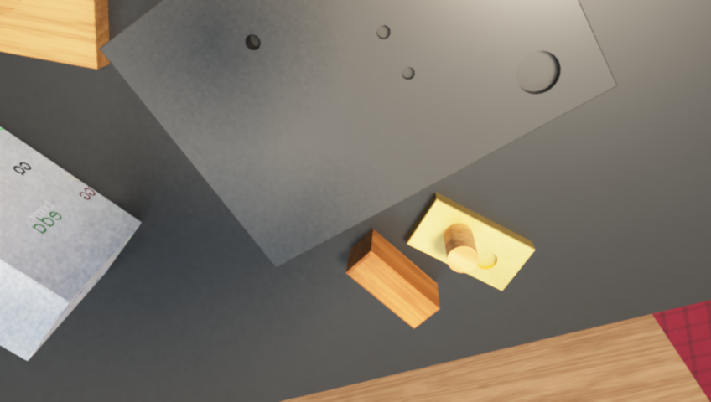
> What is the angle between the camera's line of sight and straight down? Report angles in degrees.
26
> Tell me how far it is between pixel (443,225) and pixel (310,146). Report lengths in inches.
3.5
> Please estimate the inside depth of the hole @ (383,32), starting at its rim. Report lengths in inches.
0.2
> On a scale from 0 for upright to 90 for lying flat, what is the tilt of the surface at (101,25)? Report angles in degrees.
0
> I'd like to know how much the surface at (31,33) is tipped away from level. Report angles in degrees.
0
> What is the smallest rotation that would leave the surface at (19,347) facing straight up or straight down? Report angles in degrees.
0
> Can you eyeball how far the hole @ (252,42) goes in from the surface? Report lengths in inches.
0.4
